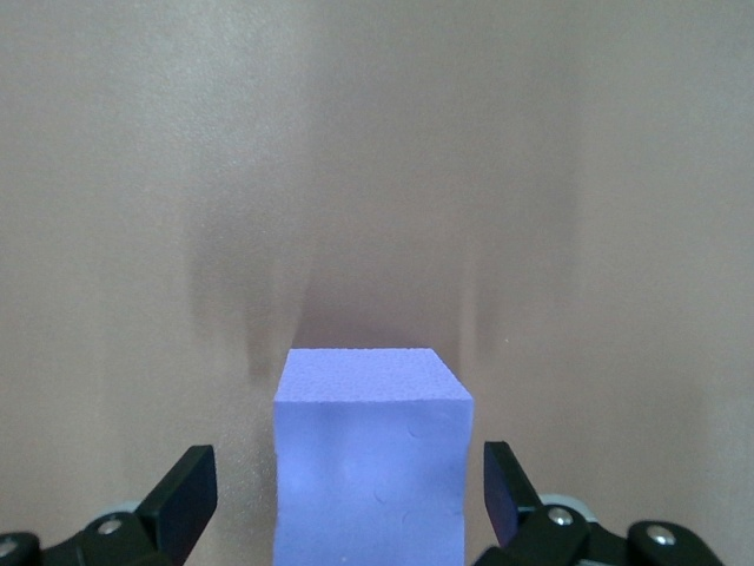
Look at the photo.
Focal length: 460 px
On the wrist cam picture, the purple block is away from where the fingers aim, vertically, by 2 cm up.
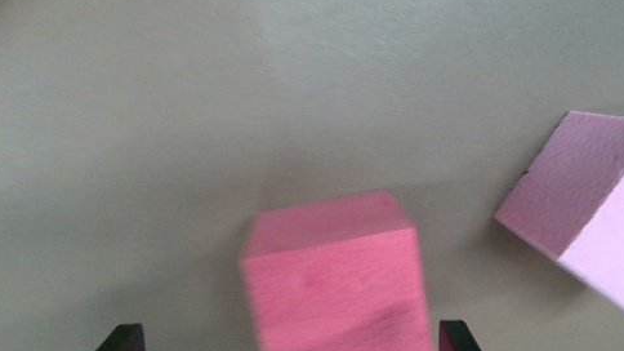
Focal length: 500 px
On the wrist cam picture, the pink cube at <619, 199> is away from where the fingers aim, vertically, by 4 cm up.
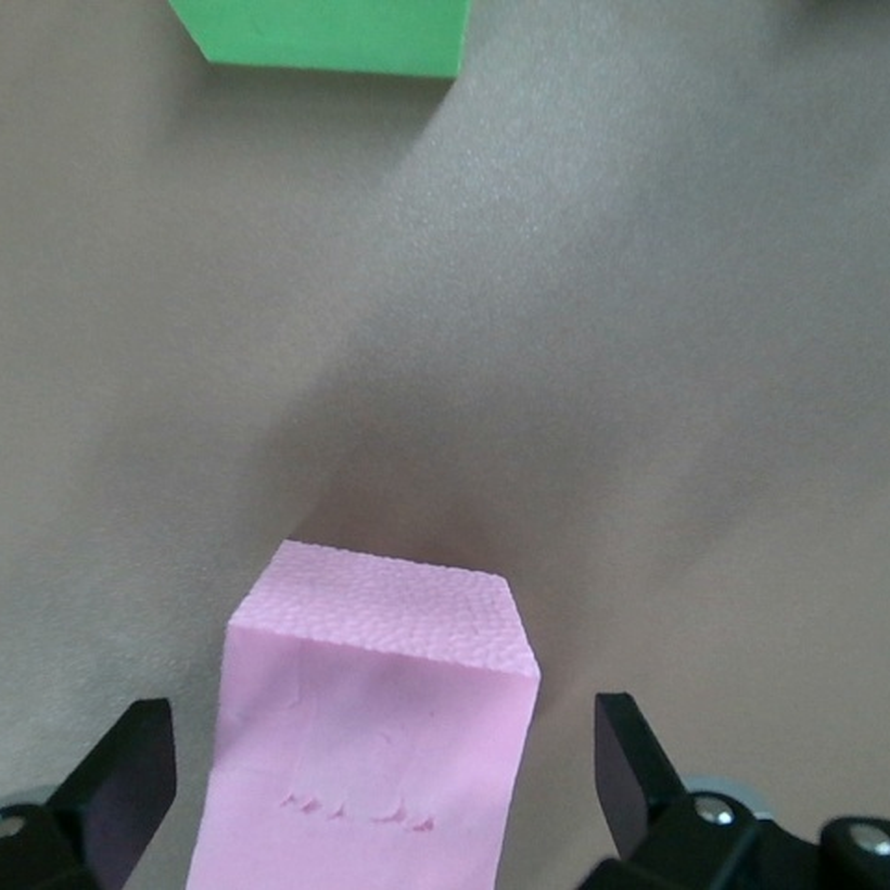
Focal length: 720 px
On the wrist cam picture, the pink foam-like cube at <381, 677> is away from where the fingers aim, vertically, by 2 cm up.
